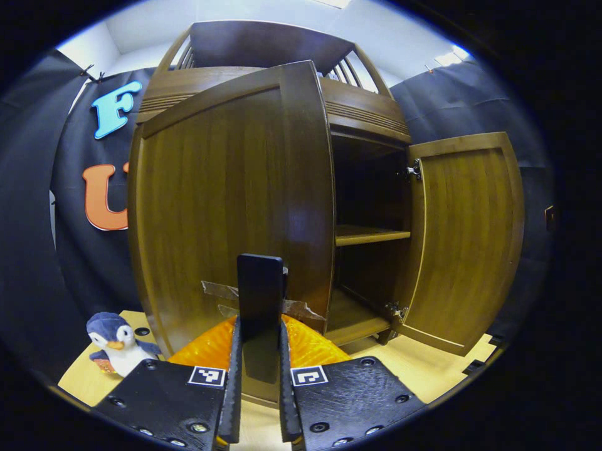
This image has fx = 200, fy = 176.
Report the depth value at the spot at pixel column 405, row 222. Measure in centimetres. 43.5
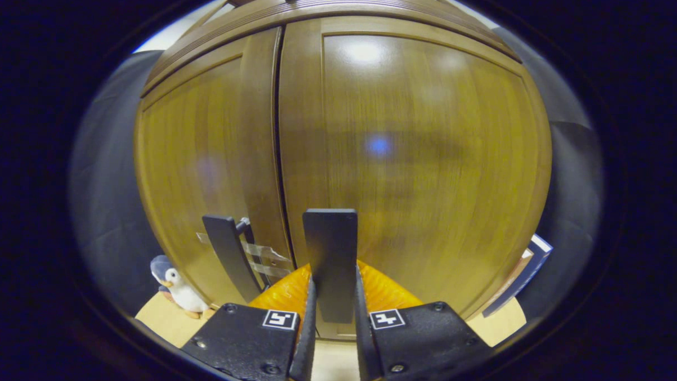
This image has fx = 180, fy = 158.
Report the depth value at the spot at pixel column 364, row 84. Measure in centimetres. 9.9
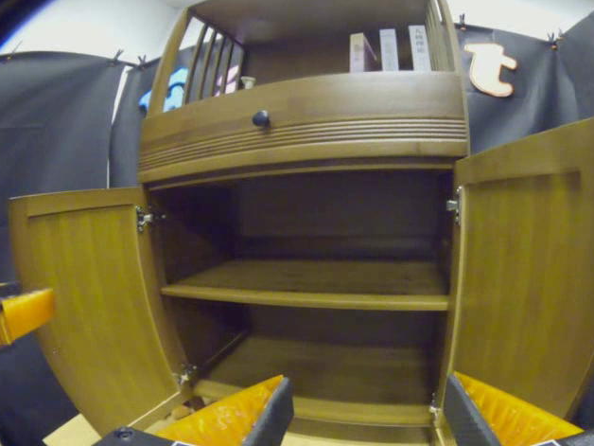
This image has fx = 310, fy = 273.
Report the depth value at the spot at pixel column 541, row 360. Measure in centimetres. 13.3
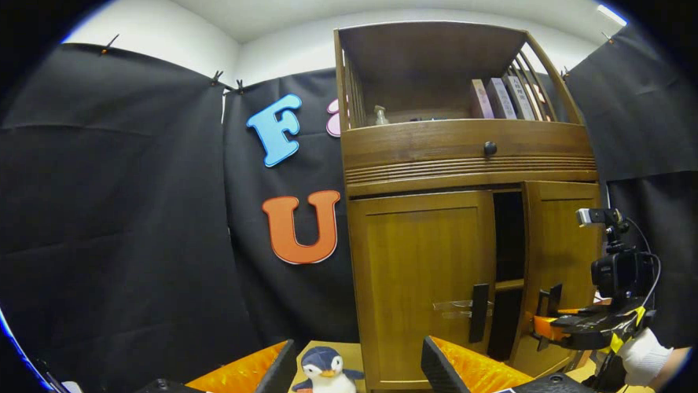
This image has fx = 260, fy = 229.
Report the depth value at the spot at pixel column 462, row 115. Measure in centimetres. 83.7
